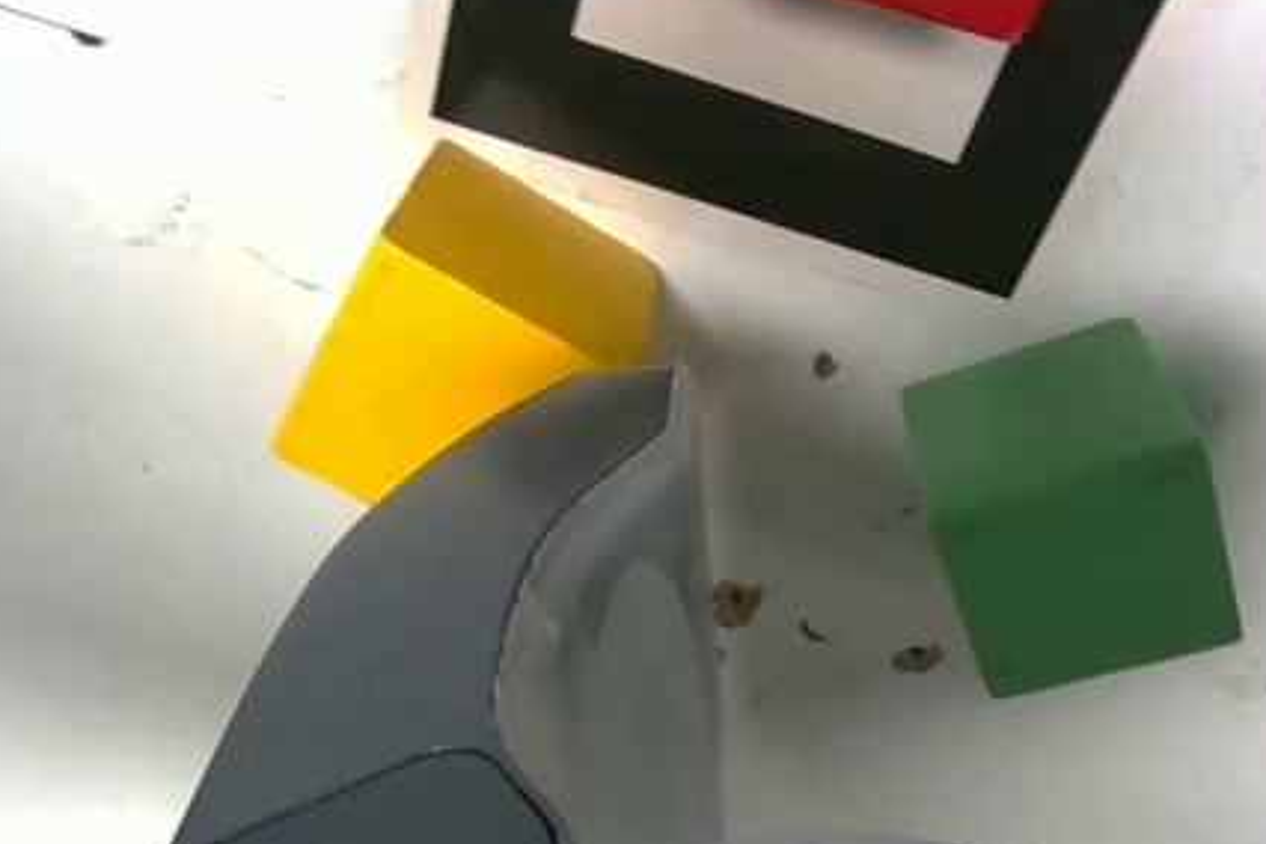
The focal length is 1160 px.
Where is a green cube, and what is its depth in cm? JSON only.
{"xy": [1062, 468], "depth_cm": 16.6}
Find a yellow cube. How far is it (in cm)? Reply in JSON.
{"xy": [488, 292], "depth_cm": 15.4}
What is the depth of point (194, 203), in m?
0.188
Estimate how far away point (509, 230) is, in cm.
17.0
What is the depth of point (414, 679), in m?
0.081
